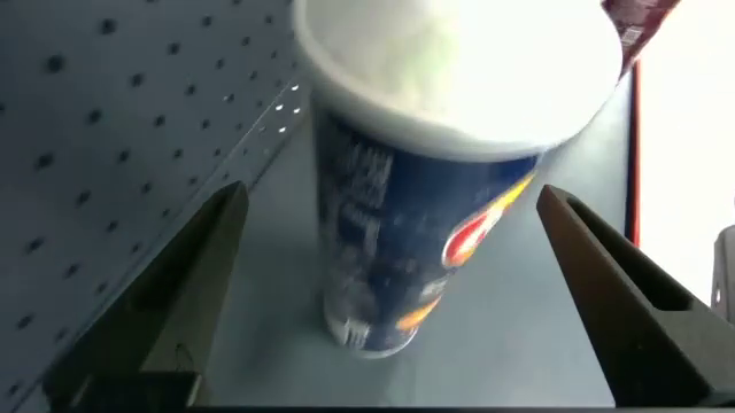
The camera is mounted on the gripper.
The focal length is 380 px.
what's the real distance the spot at pixel (218,133) to the spot at pixel (18,132)
Roughly is fine. Answer: 0.11 m
Depth of the spot at pixel (260,332) from the viewer? Roughly is fine. Answer: 0.25 m
Estimate depth: the spot at pixel (337,353). Roughly is fine. Answer: 0.24 m
Is the spot at pixel (18,132) nearer the camera than the spot at pixel (92,99), or is it the reverse? Answer: The spot at pixel (18,132)
Figure out the depth difference between the spot at pixel (218,133) and the closer spot at pixel (152,98)
Roughly is fine. Answer: 0.06 m
Tell me the distance from the viewpoint to the spot at pixel (363,348). Roughly is fine. Answer: 0.22 m
What is the true 3D distance from the spot at pixel (363,348) to the spot at pixel (92,99)? Roughly is fine. Answer: 0.18 m
